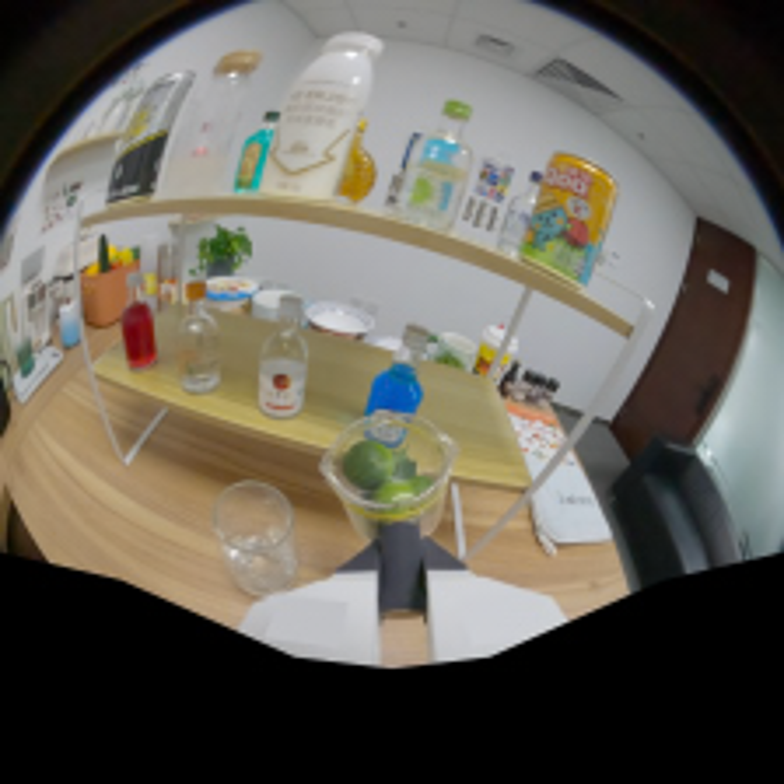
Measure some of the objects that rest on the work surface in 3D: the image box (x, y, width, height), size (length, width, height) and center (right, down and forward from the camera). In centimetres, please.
clear drinking glass: [214, 480, 84, 115], [7.2, 6.5, 13.5], [-11.8, 14.2, 22.4] cm

